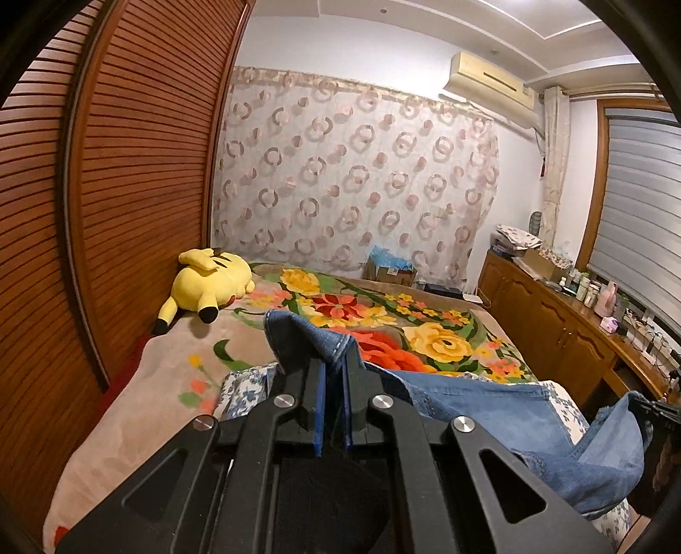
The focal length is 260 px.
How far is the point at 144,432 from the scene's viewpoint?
15.33 inches

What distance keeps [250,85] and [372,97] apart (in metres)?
0.906

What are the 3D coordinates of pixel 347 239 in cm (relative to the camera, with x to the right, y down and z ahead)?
(10.4, -35.3, 193.3)

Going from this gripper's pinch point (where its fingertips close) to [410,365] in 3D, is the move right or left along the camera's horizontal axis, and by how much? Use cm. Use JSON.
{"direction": "right", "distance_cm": 24.8}

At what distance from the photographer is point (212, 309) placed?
2.243 ft

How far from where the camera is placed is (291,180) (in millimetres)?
1754

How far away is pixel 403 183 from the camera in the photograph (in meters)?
1.766

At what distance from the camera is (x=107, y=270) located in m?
0.450

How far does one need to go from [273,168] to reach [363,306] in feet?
4.029

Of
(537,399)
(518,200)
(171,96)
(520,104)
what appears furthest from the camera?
(518,200)

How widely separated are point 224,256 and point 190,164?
385 millimetres

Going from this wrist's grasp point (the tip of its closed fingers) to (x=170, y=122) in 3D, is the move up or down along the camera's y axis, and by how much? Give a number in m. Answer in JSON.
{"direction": "up", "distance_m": 0.507}

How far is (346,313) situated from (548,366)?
131.1 centimetres

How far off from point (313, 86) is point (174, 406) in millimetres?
1982

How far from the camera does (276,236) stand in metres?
1.915

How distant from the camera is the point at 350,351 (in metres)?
0.103

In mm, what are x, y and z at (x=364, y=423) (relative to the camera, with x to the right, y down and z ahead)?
(9, 40, 69)

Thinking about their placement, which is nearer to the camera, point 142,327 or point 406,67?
point 142,327

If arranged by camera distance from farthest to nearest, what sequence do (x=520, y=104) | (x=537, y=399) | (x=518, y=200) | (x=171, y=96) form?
(x=518, y=200) → (x=520, y=104) → (x=171, y=96) → (x=537, y=399)

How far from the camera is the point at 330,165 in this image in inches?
67.61

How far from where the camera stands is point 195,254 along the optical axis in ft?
2.615

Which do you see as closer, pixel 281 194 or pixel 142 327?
pixel 142 327

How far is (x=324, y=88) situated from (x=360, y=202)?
904 millimetres

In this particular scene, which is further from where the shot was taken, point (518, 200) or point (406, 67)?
point (518, 200)

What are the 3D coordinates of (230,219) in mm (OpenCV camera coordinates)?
(-788, -521, 1865)

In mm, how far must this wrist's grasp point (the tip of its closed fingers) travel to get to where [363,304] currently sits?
1030

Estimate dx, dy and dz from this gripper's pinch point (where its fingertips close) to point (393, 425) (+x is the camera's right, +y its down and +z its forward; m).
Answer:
(0.017, 0.003, -0.067)
